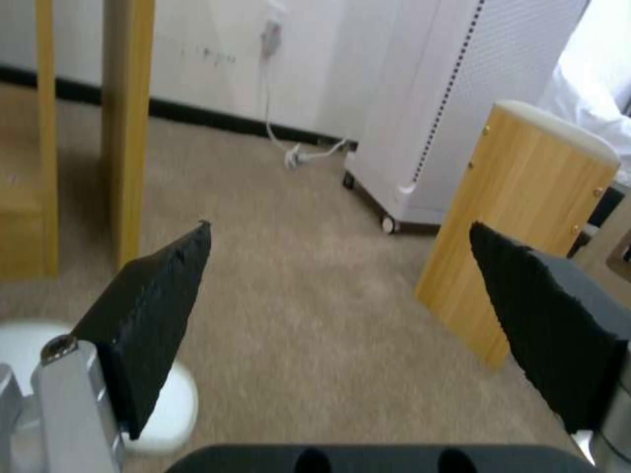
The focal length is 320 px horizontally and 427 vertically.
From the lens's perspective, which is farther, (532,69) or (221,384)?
(532,69)

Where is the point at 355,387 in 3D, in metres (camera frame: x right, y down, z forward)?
(0.069, 0.201, 0.562)

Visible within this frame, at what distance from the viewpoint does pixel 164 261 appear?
93 millimetres

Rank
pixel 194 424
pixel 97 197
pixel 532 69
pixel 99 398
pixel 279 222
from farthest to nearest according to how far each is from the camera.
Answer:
1. pixel 532 69
2. pixel 279 222
3. pixel 97 197
4. pixel 194 424
5. pixel 99 398

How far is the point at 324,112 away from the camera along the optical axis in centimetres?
146.0

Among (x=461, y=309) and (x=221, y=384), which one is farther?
(x=461, y=309)

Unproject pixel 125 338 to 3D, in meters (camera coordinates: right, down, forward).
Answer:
(-0.043, 0.018, 0.072)

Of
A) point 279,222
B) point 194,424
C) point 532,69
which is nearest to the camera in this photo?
point 194,424

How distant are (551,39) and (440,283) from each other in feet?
2.689

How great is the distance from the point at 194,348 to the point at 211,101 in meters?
0.874

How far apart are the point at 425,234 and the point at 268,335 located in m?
0.830

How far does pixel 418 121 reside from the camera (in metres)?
0.997

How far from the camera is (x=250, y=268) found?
0.689m

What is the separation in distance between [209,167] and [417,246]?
0.713 m

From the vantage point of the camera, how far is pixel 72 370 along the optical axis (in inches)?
2.58

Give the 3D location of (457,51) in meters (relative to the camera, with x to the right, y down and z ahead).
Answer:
(0.399, -0.390, 0.893)

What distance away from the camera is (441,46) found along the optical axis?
93.3cm

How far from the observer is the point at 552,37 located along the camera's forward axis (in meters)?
1.082

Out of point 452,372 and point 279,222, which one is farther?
point 279,222

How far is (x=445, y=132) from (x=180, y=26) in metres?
0.892

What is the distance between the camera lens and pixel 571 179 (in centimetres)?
61.5

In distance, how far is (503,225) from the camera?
70.4 cm

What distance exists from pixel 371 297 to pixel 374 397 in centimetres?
24.6
